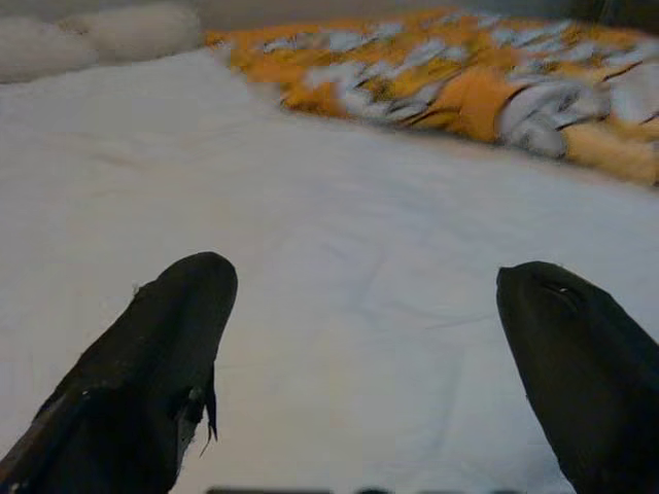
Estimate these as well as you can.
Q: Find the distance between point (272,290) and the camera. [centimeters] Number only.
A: 38.0
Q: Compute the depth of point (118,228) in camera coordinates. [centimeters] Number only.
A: 46.4
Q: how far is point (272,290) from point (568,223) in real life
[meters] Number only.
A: 0.320
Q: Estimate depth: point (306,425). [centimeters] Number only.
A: 28.1
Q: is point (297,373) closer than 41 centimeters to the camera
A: yes
